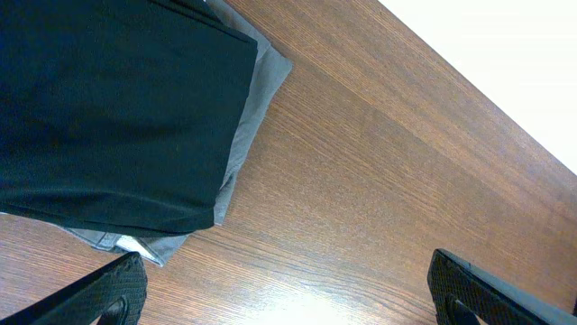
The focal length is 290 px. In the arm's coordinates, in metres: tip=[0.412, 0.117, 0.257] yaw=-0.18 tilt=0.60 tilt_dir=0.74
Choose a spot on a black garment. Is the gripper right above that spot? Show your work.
Black garment: at (127, 70)
Going straight down, the gripper lands at: (210, 201)
Gap right in the picture: about -0.066 m
Gap up in the picture: about 0.105 m
Picture right, in the arm's axes = (cos(yaw), sin(yaw)) = (cos(-0.18), sin(-0.18)) = (0.984, -0.179)
Picture up, in the arm's axes = (-sin(yaw), cos(yaw)) = (0.179, 0.984)
Move = gap right * picture right + gap up * picture up = -0.066 * (0.984, -0.179) + 0.105 * (0.179, 0.984) = (-0.046, 0.115) m
Target = tip + move = (0.412, 0.117) + (-0.046, 0.115) = (0.366, 0.232) m
Length of the move = sqrt((-0.046)^2 + 0.115^2) = 0.124 m
Lined up (within 0.02 m)? 0.124 >= 0.02, so no
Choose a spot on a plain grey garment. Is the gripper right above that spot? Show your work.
Plain grey garment: at (157, 248)
Going straight down, the gripper lands at: (210, 201)
Gap right in the picture: about -0.046 m
Gap up in the picture: about -0.050 m
Picture right, in the arm's axes = (cos(yaw), sin(yaw)) = (cos(-0.18), sin(-0.18)) = (0.984, -0.179)
Picture up, in the arm's axes = (-sin(yaw), cos(yaw)) = (0.179, 0.984)
Move = gap right * picture right + gap up * picture up = -0.046 * (0.984, -0.179) + (-0.050) * (0.179, 0.984) = (-0.054, -0.041) m
Target = tip + move = (0.412, 0.117) + (-0.054, -0.041) = (0.358, 0.076) m
Length of the move = sqrt((-0.054)^2 + (-0.041)^2) = 0.068 m
Lined up (within 0.02 m)? 0.068 >= 0.02, so no
